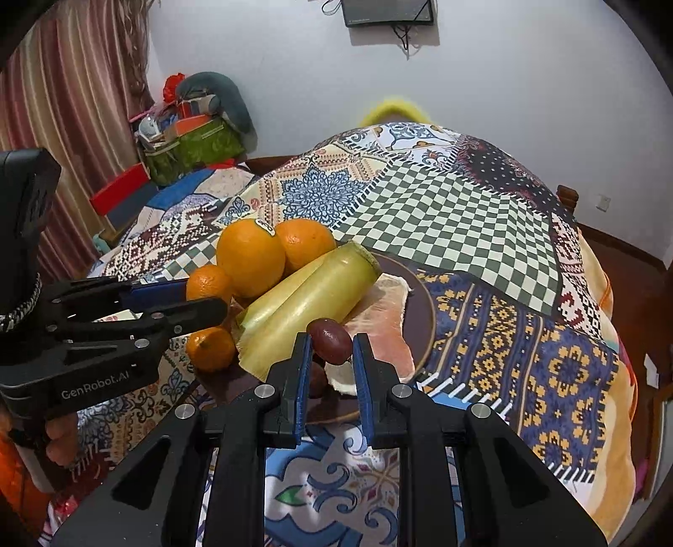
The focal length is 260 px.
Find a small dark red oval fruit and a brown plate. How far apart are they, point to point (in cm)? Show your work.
Small dark red oval fruit: pixel (332, 344), depth ≈ 12.2 cm
Brown plate: pixel (227, 384), depth ≈ 15.7 cm
Offset across the image ≈ 8.1 cm
Depth offset = 15.7 − 12.2 = 3.5 cm
Straight-line distance = √(offset across the image² + depth offset²) = √(8.1² + 3.5²) = 8.8 cm
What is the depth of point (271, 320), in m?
0.162
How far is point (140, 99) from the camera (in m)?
1.177
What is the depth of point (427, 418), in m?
0.063
